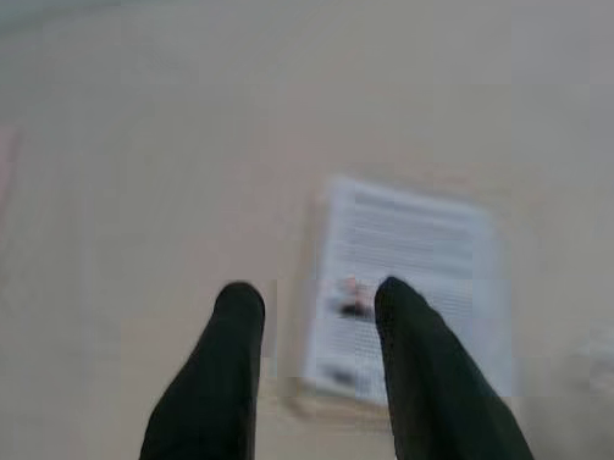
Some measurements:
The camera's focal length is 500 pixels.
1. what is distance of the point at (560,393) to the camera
37.4 cm
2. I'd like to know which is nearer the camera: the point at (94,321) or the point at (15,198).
the point at (94,321)
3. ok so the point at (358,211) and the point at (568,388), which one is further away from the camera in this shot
the point at (358,211)
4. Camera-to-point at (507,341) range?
38.6 cm
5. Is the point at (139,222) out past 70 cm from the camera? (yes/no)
no
